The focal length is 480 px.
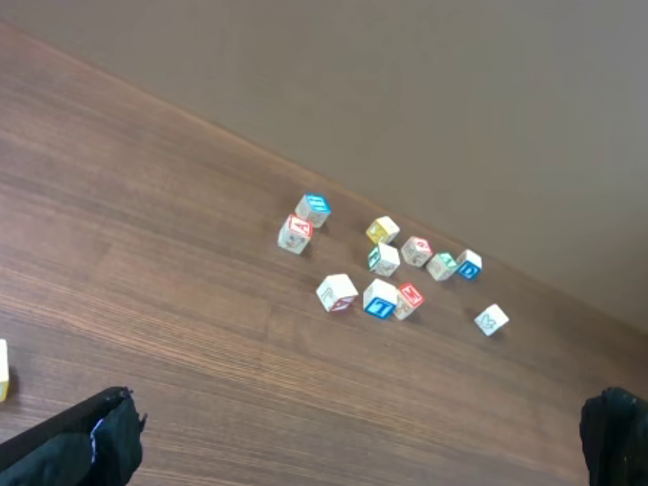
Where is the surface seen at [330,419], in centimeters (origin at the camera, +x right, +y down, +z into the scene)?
(0.7, 16.3, 43.8)

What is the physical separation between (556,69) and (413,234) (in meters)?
0.308

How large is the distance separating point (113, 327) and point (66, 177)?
0.175 meters

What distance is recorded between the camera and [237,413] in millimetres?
400

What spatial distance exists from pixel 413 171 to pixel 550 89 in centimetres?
22.1

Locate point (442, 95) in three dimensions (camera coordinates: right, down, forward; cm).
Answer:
(16.2, -20.0, 63.1)

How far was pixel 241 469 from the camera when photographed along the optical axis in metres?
0.371

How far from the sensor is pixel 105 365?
378 millimetres

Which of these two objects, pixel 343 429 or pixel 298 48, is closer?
pixel 343 429

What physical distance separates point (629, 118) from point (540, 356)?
370mm

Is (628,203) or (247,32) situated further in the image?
(628,203)

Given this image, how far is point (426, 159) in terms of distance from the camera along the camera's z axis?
0.698 metres

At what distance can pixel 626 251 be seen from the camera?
2.619ft

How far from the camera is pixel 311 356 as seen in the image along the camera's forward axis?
479 mm

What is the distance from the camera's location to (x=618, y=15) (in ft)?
1.798

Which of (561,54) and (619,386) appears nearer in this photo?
(561,54)

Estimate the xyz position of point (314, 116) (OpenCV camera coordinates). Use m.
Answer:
(-0.012, -0.176, 0.661)

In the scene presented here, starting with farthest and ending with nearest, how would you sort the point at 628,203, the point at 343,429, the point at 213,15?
the point at 628,203, the point at 213,15, the point at 343,429

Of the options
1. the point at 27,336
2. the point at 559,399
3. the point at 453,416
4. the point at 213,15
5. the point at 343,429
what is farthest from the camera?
the point at 559,399

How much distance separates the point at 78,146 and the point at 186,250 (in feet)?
0.531

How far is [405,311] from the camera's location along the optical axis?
0.578 meters

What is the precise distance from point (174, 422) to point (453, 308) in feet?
1.349

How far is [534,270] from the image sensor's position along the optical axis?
839 millimetres
